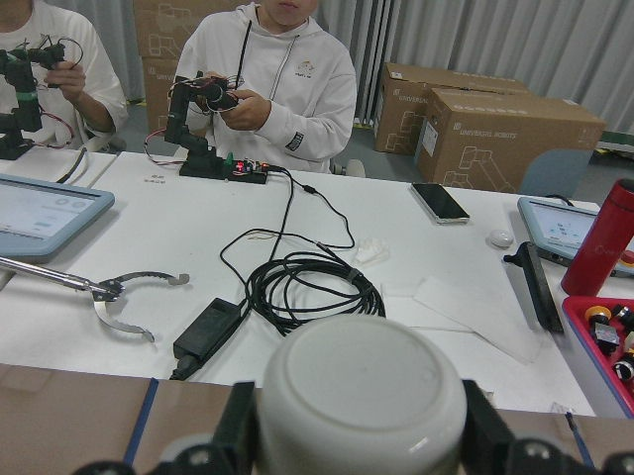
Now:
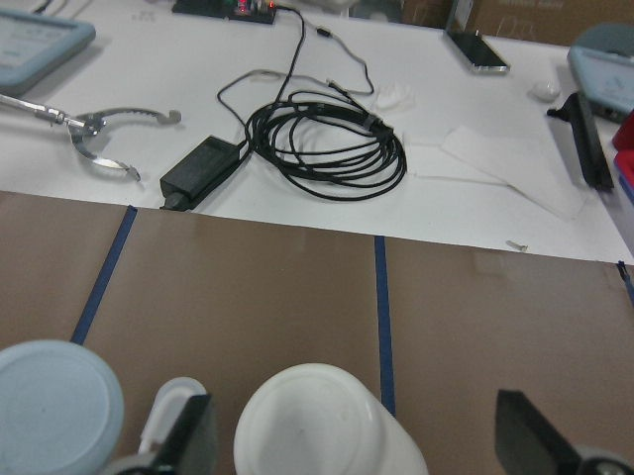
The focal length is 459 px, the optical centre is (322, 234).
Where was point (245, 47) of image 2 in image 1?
[242, 207]
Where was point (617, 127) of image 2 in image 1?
[564, 270]
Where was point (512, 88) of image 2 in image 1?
[472, 236]
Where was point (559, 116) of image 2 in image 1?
[513, 262]
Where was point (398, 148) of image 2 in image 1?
[378, 300]
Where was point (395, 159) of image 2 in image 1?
[376, 311]
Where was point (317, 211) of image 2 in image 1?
hidden
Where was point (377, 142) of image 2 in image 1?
[360, 296]
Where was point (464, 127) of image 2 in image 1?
[433, 276]
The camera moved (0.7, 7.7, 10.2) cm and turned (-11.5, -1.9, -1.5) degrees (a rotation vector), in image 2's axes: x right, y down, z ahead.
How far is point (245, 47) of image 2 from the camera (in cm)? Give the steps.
Match in image 1: (242, 207)
Lens distortion: small
Corrected for the turn = (242, 207) rotated by (11.5, 1.9, 1.5) degrees = (257, 111)
Parallax in y = 111 - 47 = 64 px
Pixels from centre = 111 - 234 = -123 px
Depth = (focal length * move down - pixels from centre * move ahead) / parallax = (459 * 7.7 - (-123) * 10.2) / 64 = (3534.3 - (-1254.6)) / 64 = 4788.9 / 64 = 74.8 cm
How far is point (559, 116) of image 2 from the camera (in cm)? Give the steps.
Match in image 1: (513, 262)
Lens distortion: small
Corrected for the turn = (513, 262) rotated by (11.5, 1.9, 1.5) degrees = (533, 174)
Parallax in y = 174 - 116 = 58 px
Pixels from centre = 174 - 234 = -60 px
Depth = (focal length * move down - pixels from centre * move ahead) / parallax = (459 * 7.7 - (-60) * 10.2) / 58 = (3534.3 - (-612)) / 58 = 4146.3 / 58 = 71.5 cm
